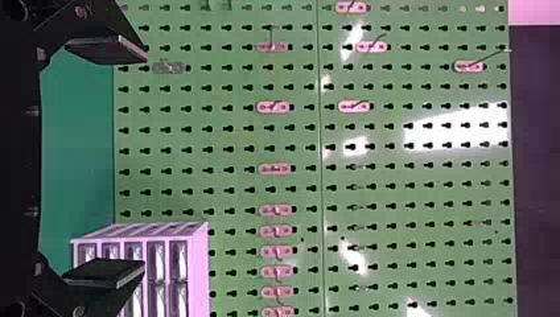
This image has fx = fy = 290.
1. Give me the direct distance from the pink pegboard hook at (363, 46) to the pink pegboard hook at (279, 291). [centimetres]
63.0
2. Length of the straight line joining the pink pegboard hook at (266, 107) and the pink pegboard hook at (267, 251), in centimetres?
34.6
